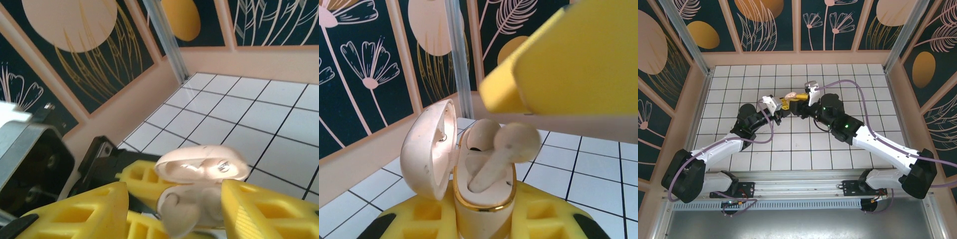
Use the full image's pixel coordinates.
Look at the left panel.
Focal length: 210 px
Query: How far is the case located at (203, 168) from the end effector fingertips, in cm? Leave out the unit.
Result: 3.1
